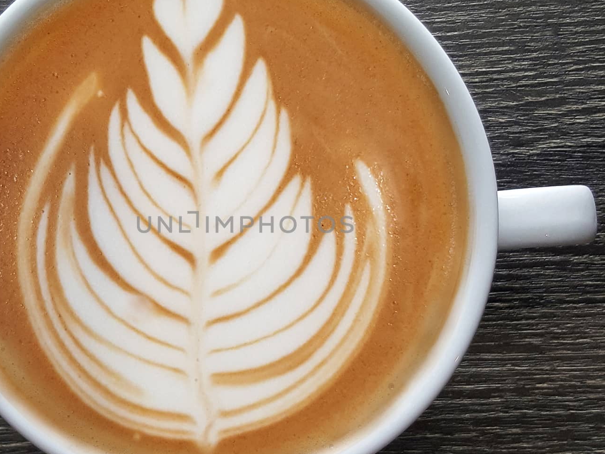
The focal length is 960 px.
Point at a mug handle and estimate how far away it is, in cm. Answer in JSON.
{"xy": [545, 217], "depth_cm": 18.4}
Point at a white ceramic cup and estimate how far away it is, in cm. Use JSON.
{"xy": [466, 123], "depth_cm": 18.1}
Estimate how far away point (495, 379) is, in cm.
21.3
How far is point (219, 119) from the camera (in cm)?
18.4
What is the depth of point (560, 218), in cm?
18.3
